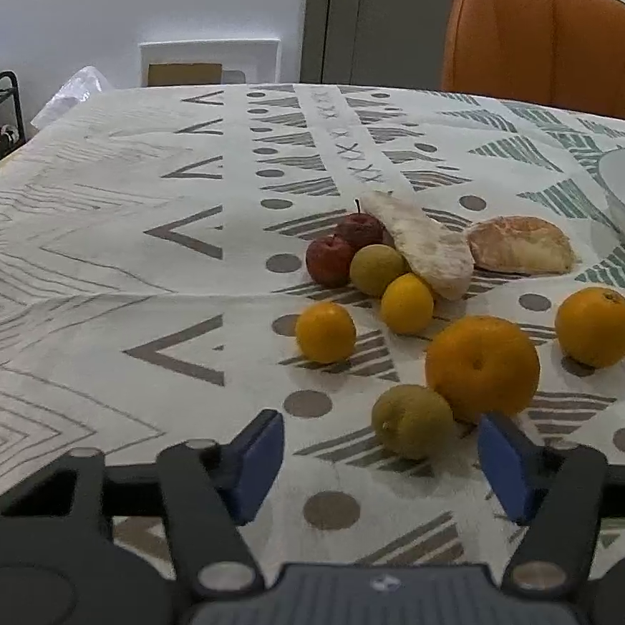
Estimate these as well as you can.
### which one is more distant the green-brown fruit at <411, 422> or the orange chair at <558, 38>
The orange chair is further away.

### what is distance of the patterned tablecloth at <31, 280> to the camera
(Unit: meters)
Somewhere near 0.230 m.

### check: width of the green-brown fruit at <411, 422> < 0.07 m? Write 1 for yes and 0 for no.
1

